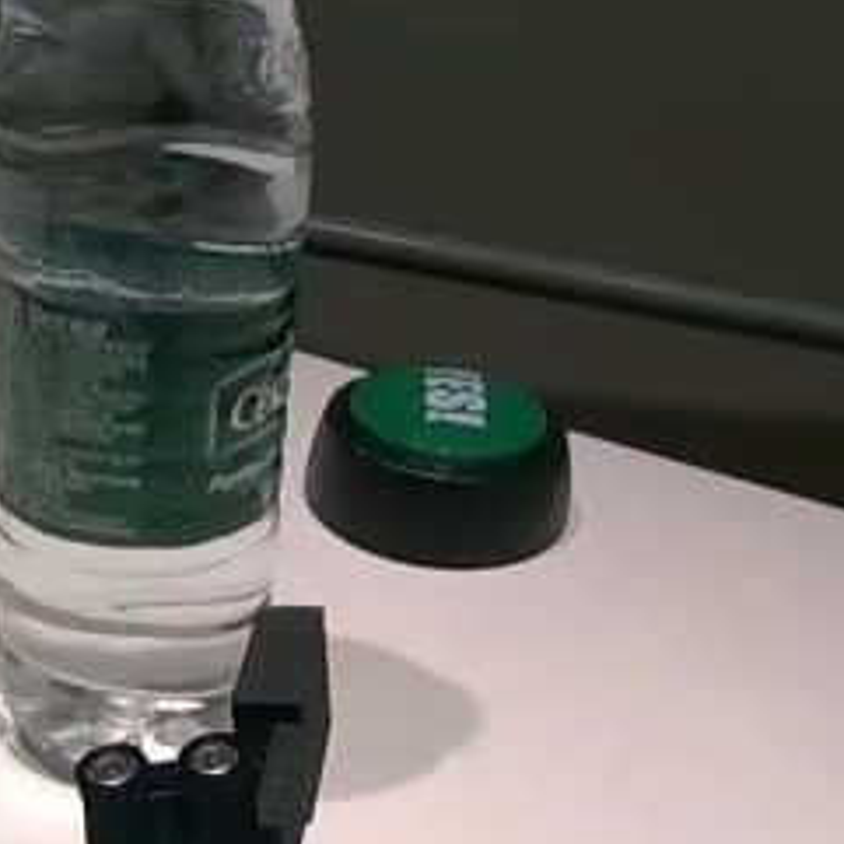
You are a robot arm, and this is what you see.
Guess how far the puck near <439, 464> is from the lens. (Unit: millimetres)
400 millimetres.
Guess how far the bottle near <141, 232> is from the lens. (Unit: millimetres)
244 millimetres.
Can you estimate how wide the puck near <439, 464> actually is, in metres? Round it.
0.08 metres.
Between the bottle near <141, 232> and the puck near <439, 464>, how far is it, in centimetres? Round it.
17 centimetres.
